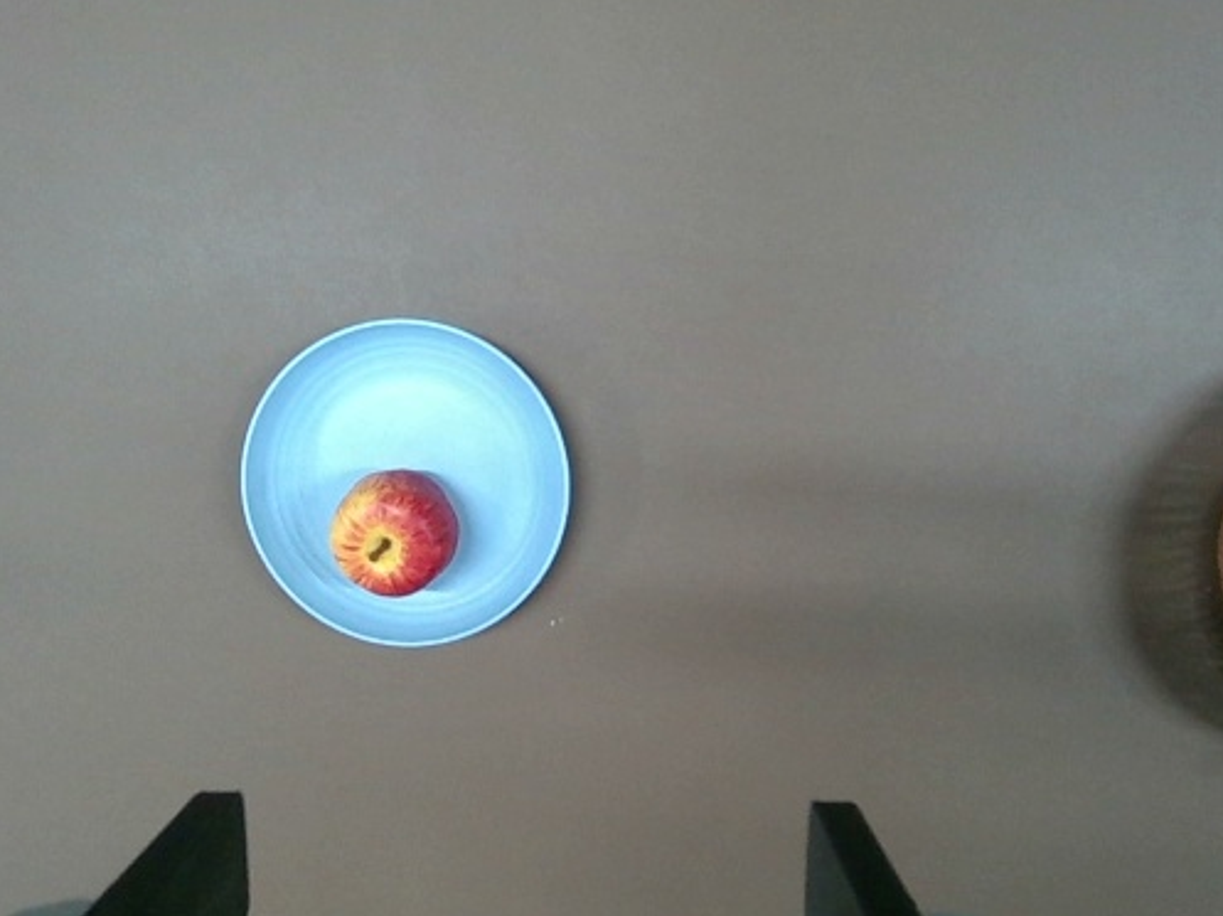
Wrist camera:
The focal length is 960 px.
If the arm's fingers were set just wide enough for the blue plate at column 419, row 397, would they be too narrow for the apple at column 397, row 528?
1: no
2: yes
1

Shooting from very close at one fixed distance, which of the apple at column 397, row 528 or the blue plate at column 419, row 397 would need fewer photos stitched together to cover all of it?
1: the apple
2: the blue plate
1

